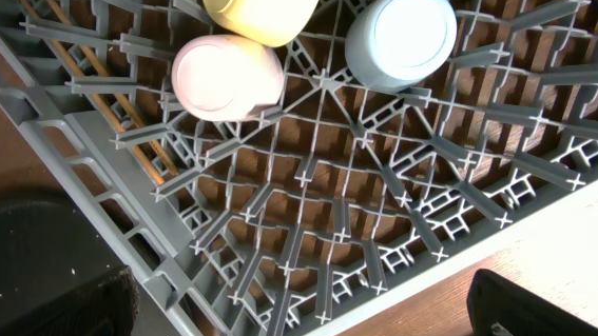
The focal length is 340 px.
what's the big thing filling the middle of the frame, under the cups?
grey dish rack
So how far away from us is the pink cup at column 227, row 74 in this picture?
about 22.9 cm
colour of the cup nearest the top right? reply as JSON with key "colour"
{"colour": "light blue-grey"}
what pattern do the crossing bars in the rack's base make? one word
grid
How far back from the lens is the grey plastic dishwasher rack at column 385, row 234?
about 35.5 cm
